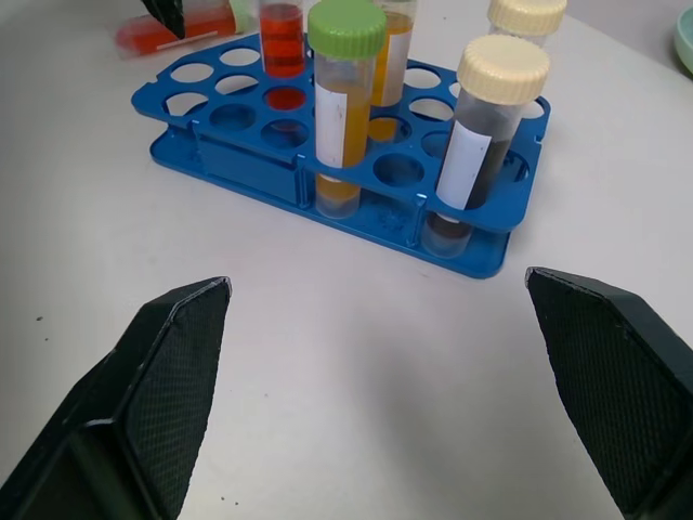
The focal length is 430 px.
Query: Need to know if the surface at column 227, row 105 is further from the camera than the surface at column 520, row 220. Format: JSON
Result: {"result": true}
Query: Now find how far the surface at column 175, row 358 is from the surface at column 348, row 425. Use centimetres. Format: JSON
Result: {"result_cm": 14.0}
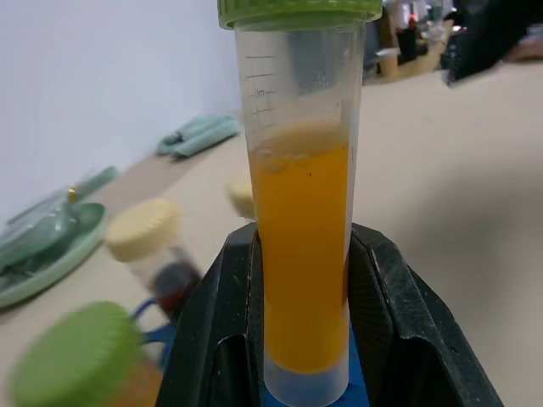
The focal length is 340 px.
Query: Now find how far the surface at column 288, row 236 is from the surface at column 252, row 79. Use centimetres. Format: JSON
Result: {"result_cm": 3.7}
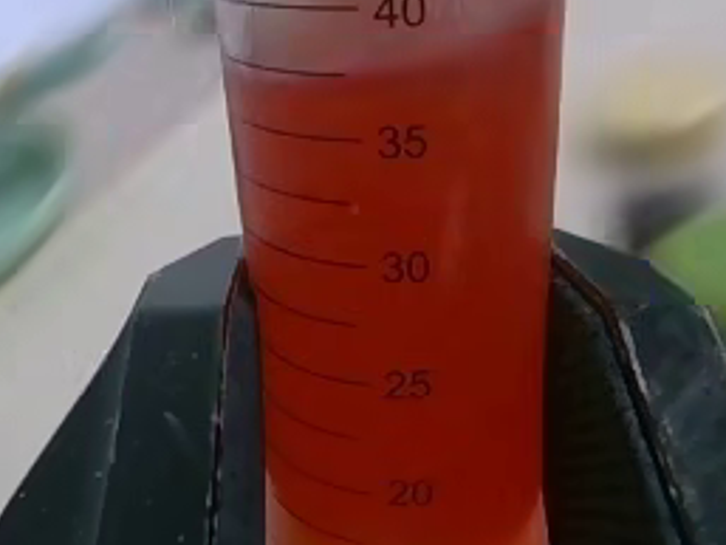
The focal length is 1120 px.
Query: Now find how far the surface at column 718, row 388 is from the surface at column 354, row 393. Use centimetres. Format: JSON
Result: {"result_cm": 2.7}
